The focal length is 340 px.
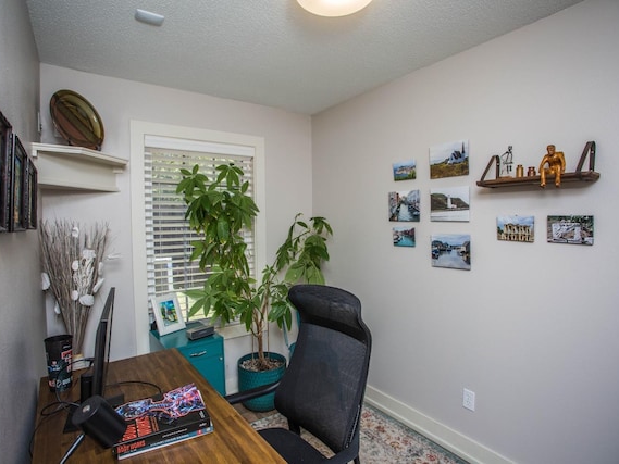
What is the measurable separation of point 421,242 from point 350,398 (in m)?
1.41

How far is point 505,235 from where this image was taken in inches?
80.2

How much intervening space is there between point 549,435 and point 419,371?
2.73 ft

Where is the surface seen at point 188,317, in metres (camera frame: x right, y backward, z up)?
(-0.99, -2.76, -0.70)

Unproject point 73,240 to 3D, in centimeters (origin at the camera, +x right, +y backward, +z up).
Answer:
(-150, -214, -6)

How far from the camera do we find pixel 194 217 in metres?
2.61

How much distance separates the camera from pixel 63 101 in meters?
2.17

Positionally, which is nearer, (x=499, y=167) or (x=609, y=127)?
(x=609, y=127)

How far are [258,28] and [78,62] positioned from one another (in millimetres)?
1304

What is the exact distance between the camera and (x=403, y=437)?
246 centimetres

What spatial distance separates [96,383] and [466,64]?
101 inches

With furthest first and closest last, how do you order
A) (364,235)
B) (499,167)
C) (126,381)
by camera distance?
(364,235)
(499,167)
(126,381)

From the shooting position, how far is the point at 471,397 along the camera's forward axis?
7.26 ft

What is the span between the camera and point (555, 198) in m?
1.83

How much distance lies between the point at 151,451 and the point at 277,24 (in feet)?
6.69

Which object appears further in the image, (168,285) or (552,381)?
(168,285)

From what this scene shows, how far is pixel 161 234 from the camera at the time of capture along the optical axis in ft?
9.11

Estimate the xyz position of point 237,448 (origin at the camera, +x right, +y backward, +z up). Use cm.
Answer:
(-24, -115, -73)

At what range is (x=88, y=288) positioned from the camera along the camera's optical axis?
215 centimetres

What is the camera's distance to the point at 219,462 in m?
1.08

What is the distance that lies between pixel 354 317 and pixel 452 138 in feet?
4.93

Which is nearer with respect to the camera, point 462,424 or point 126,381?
point 126,381

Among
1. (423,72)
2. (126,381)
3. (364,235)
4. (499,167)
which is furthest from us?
(364,235)
